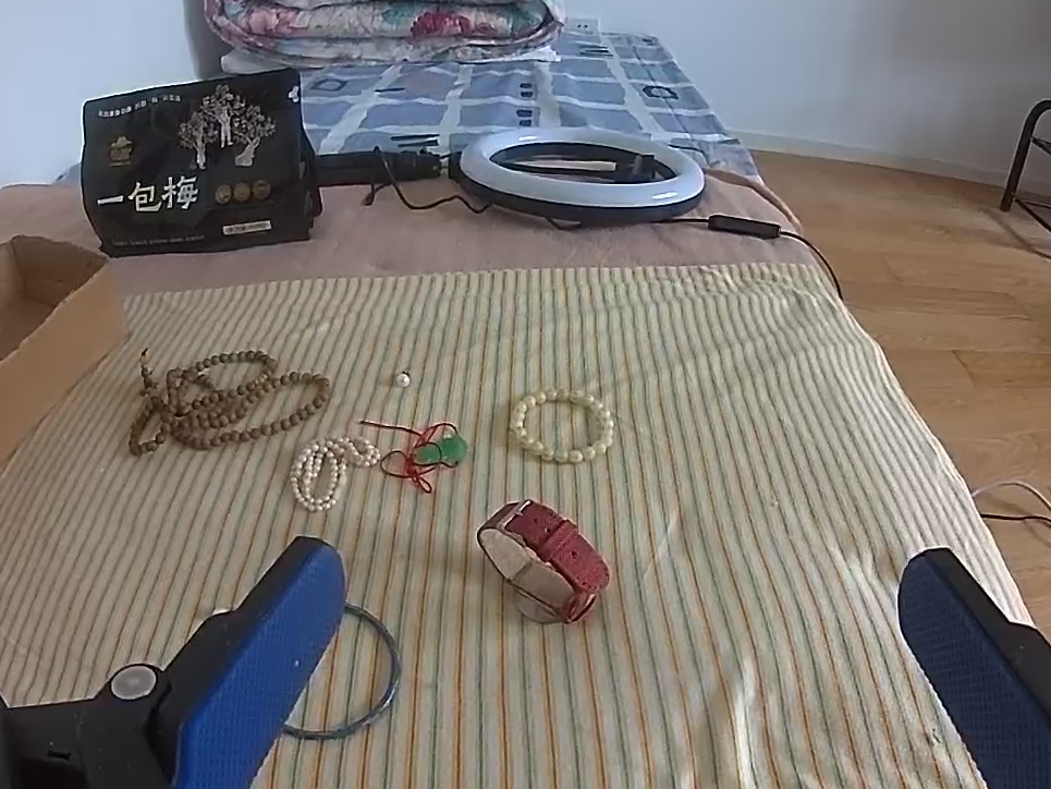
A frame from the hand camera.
Q1. Ignoring how they appear in the image, which is smaller: the black snack bag at (207, 164) or the red watch?
A. the red watch B. the black snack bag
A1. A.

Q2. Someone wants to drag the red watch to the black snack bag at (207, 164). Do they drag it right or left in the picture?
A. left B. right
A2. A.

Q3. Imagine the robot picked up the black snack bag at (207, 164) and placed it at the red watch. Would it have moved the object closer to the camera or farther from the camera?
A. farther B. closer
A3. B.

Q4. Relative to the photo, should the red watch be pushed down or up so it arrives at the black snack bag at (207, 164)?
A. up B. down
A4. A.

